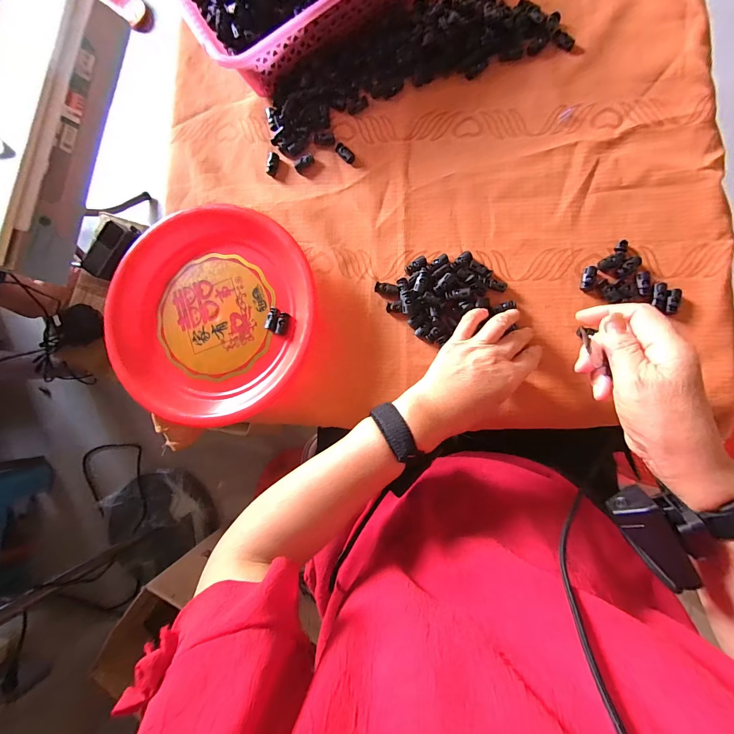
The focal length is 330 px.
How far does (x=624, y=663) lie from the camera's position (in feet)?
0.666

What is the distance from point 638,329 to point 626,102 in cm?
32.3

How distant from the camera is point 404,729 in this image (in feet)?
0.573

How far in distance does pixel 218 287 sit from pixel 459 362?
0.304 m

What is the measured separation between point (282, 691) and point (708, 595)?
34.1 cm

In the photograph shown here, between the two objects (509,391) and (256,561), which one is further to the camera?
(509,391)

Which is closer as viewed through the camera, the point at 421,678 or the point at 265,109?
the point at 421,678

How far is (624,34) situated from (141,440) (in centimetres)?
125.3

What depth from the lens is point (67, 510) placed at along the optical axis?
1.001 meters

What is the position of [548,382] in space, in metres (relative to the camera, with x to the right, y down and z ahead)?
(0.205, 0.018, 0.375)

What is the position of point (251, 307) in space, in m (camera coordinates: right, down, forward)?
(-0.142, -0.072, 0.405)

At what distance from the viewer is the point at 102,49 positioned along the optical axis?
0.601m

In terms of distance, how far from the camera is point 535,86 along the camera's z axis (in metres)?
0.405

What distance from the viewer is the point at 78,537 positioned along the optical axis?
1006 millimetres

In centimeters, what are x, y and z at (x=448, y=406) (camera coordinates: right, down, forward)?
(7.6, 3.7, 30.9)

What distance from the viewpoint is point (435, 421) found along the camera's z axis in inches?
12.04

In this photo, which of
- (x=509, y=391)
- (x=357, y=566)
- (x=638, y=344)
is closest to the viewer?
(x=638, y=344)

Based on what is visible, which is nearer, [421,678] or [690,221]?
[421,678]

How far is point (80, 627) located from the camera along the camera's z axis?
839mm

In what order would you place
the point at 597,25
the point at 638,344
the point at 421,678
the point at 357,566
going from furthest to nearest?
the point at 597,25 > the point at 357,566 > the point at 638,344 > the point at 421,678

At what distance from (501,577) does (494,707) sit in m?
0.106

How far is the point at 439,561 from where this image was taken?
30.1 cm

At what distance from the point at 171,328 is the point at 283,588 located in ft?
1.099
